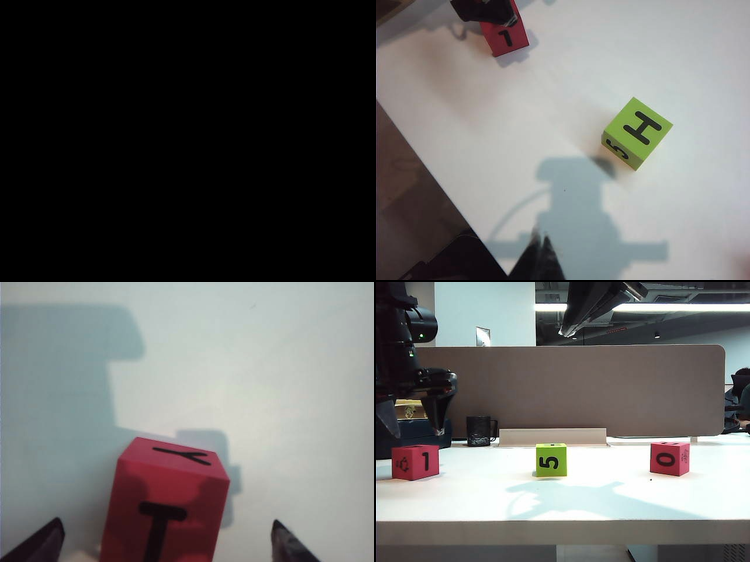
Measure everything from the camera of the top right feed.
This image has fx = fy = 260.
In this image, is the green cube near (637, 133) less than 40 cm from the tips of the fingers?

yes

